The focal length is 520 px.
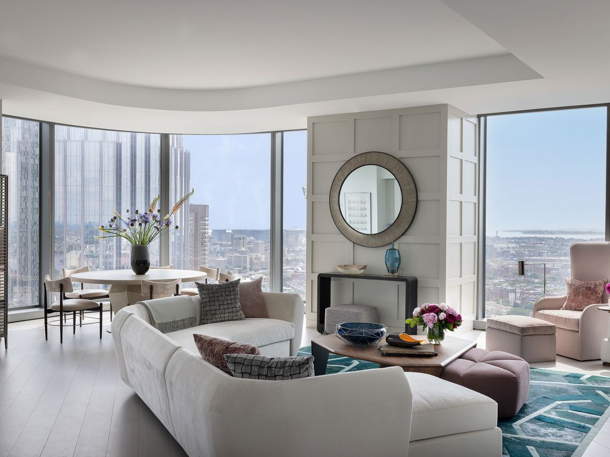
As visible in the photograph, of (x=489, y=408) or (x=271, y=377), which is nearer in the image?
(x=271, y=377)

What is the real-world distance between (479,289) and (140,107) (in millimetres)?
4632

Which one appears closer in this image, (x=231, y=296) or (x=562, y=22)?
(x=562, y=22)

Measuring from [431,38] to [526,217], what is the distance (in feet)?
9.05

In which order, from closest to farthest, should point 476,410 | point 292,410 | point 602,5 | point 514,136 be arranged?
point 292,410 → point 476,410 → point 602,5 → point 514,136

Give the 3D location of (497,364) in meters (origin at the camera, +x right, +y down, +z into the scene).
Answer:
(1.31, 0.93, 3.59)

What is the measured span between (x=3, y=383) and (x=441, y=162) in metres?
4.64

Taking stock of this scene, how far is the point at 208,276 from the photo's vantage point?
704cm

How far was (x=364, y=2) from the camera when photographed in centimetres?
378

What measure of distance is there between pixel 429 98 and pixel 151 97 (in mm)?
3178

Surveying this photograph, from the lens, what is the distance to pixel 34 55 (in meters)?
4.99

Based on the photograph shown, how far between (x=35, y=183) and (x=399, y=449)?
614cm

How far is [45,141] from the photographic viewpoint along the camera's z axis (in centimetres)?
686

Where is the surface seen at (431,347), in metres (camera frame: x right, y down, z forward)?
(0.91, 0.86, 3.78)

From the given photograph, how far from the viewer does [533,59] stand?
426 cm

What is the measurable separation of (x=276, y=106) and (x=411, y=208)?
6.33ft

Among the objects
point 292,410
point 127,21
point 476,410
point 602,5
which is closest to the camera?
point 292,410

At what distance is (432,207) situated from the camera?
19.2ft

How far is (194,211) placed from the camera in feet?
25.8

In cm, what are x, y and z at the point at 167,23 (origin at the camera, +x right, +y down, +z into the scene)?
(-111, -165, 422)

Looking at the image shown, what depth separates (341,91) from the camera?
5685mm

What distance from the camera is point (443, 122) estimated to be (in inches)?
228

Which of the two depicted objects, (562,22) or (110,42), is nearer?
(562,22)
